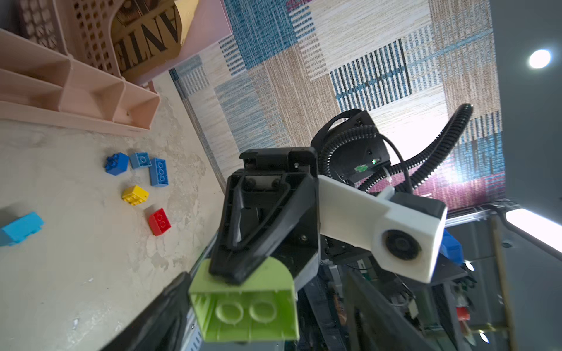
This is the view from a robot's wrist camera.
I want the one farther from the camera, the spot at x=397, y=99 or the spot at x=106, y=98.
The spot at x=397, y=99.
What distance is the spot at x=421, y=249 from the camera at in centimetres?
12.0 cm.
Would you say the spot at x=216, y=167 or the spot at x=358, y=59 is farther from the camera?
The spot at x=216, y=167.
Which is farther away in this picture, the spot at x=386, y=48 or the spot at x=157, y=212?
The spot at x=386, y=48.
